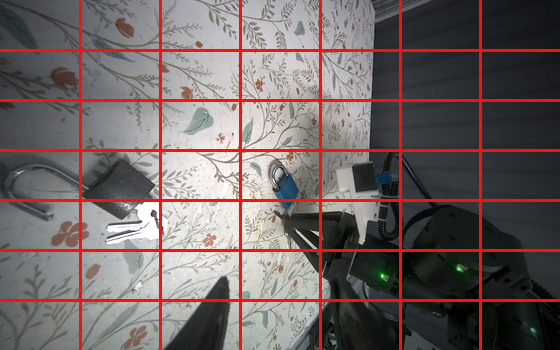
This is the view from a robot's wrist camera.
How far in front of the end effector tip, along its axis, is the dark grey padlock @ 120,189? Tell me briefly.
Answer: 6.0 cm ahead.
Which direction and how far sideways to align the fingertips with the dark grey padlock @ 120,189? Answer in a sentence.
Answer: My estimate is 11.1 cm to the left.
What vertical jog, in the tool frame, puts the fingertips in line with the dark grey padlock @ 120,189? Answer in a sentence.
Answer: Jog 1.7 cm up.
